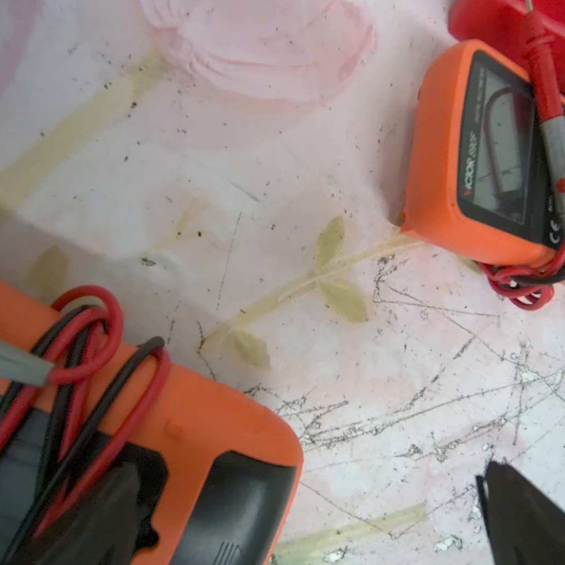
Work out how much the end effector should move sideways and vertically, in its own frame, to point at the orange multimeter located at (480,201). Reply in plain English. It's 0.069 m to the right and 0.048 m up.
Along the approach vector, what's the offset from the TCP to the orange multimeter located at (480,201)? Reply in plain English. Still 0.086 m.
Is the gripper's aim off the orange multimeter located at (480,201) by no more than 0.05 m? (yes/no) No.
